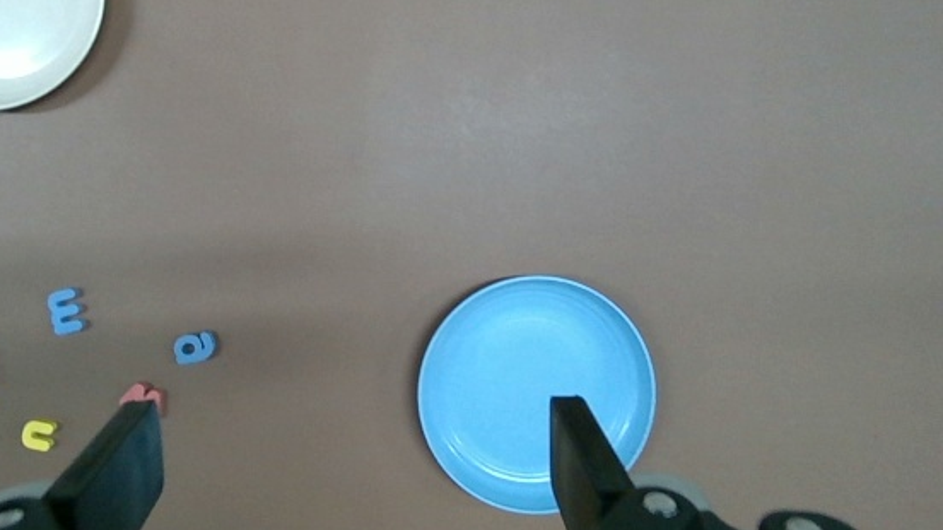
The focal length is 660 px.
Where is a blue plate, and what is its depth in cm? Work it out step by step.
Location: (535, 392)
Edge pixels: (431, 452), (636, 330)
Apparent span = √((636 - 431)² + (452 - 330)²) = 239 px
Physical span ≈ 19.9 cm
Depth = focal length · physical span / apparent span = 660 · 19.9 / 239 = 55.0 cm
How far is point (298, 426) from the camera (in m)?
0.564
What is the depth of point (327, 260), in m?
0.568
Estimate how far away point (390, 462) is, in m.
0.565
